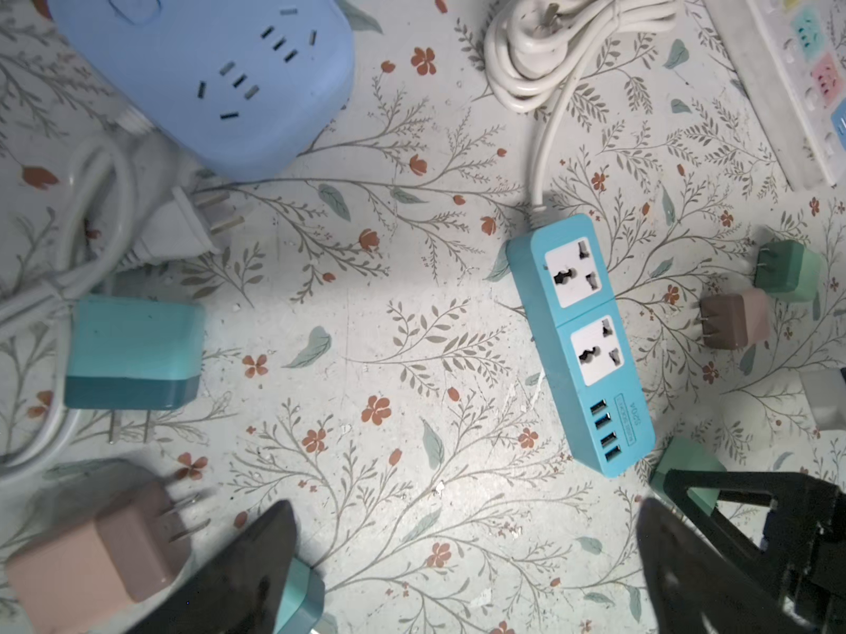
**From the camera's view, a person staring at the blue power strip at pixel [581, 339] hears 'look at the pale blue socket block at pixel [216, 71]'. Which way do they turn, left or right?**
left

**Excluding the object nearer the left edge of the view, which one remains, the pale blue socket block at pixel [216, 71] or the blue power strip at pixel [581, 339]?**
the blue power strip

